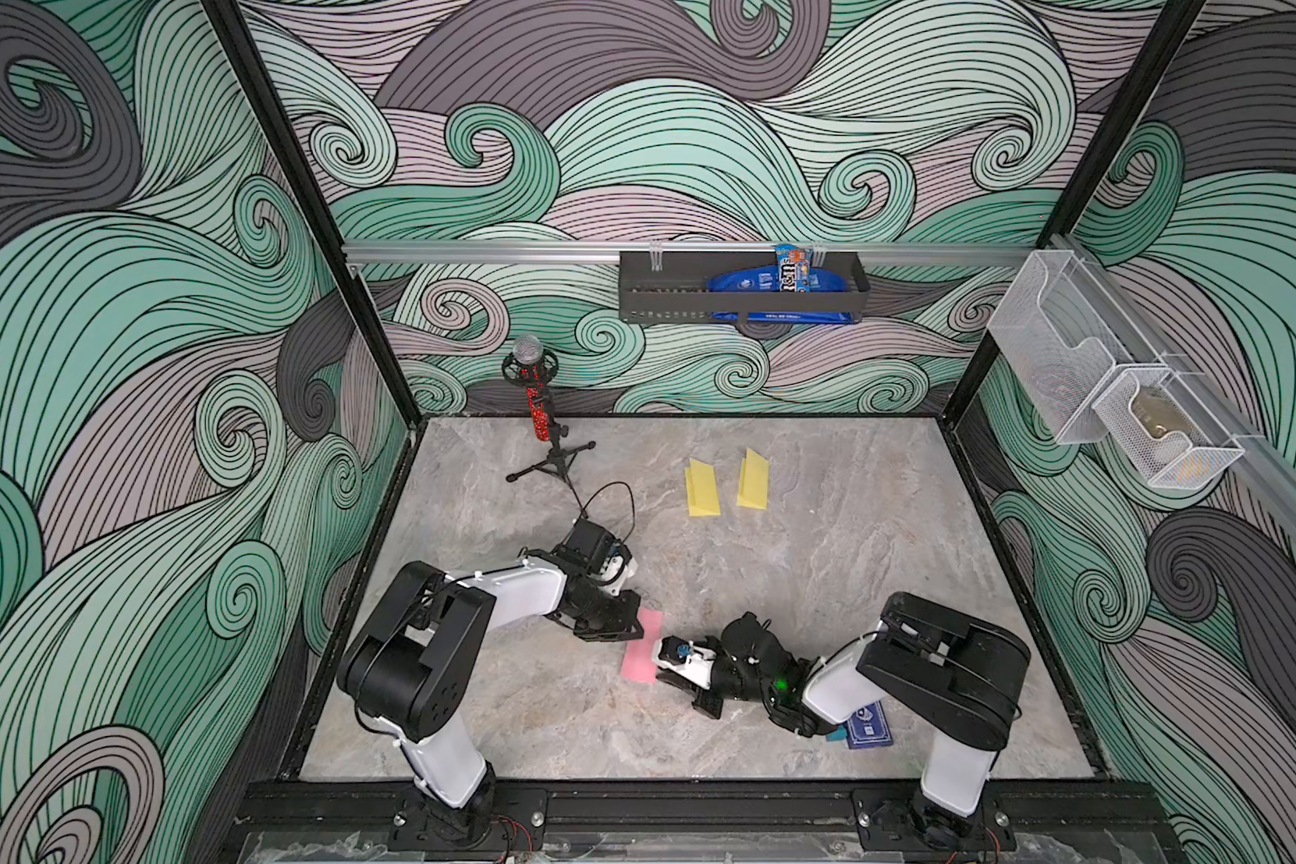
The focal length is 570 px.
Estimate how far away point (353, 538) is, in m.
1.045
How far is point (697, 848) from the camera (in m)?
0.730
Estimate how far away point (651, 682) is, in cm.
86.2
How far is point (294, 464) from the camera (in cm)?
87.7
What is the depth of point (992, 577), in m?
0.988
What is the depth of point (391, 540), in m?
1.039
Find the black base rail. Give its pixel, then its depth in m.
(257, 816), 0.760 m
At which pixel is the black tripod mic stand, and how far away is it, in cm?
(537, 367), 97.7 cm
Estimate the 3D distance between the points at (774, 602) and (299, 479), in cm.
79.1
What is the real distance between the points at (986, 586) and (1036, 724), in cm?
22.4
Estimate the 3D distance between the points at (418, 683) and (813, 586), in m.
0.692
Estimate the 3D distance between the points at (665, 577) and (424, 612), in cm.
51.5
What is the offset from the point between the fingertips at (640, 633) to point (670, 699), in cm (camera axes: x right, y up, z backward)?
4.8, -8.1, 6.1
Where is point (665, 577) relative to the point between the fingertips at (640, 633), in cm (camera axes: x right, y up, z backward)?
4.3, 7.6, -7.3
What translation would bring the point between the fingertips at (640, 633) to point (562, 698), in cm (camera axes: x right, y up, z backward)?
-11.6, -8.0, 5.9
